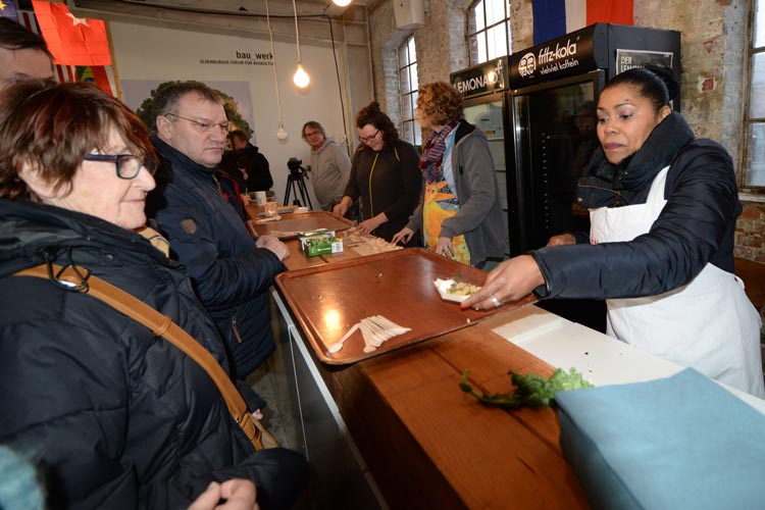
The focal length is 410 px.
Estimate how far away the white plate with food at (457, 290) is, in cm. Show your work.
Endpoints: (433, 281), (476, 291)
True size: about 16.3 cm
Size in the image = sqrt((476 - 433)^2 + (291 - 281)^2) = 44 px
Distance from the camera = focal length * true size / size in the image = 410 * 16.3 / 44 = 151.9 cm
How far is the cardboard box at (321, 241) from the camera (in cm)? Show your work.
Endpoints: (300, 245), (342, 239)
True size: about 25.6 cm
Size in the image = sqrt((342 - 300)^2 + (245 - 239)^2) = 42 px
Distance from the camera = focal length * true size / size in the image = 410 * 25.6 / 42 = 249.9 cm
